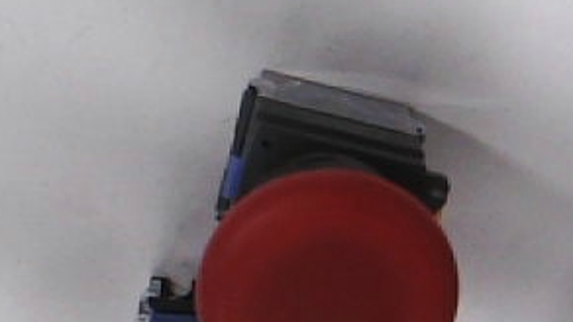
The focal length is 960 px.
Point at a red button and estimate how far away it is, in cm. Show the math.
Pixel: (330, 277)
Opposite edges: (197, 290), (456, 290)
Span in the image = 456 - 197 = 259 px
Physical span: about 3.8 cm
Depth = focal length * physical span / span in the image = 960 * 3.8 / 259 = 14.1 cm
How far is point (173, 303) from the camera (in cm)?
20.3
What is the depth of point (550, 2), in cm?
20.3
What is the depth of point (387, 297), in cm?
13.9
